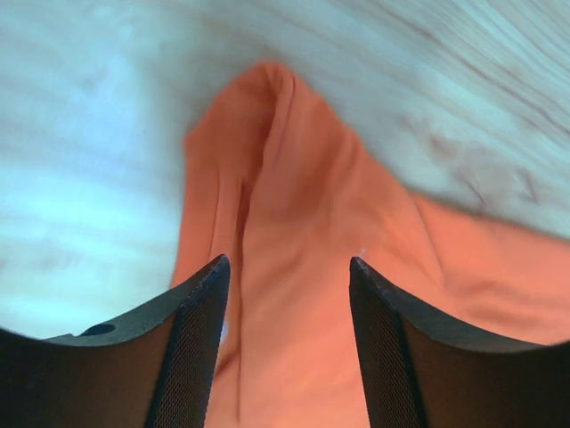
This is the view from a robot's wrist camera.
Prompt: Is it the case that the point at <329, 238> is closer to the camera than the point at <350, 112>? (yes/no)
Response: No.

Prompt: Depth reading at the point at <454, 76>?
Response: 6.8 in.

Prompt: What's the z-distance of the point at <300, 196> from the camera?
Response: 7.0 in.

